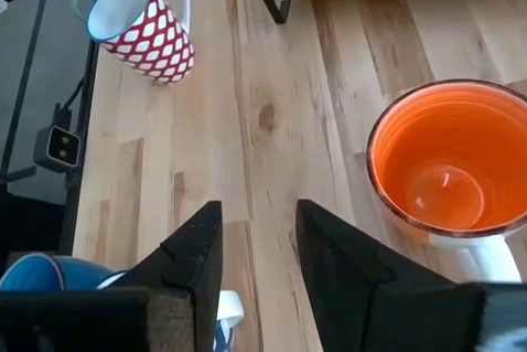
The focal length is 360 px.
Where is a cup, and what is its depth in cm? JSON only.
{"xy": [465, 158], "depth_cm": 24.2}
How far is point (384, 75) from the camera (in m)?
0.328
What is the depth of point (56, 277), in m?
0.297
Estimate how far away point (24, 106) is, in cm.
213.5
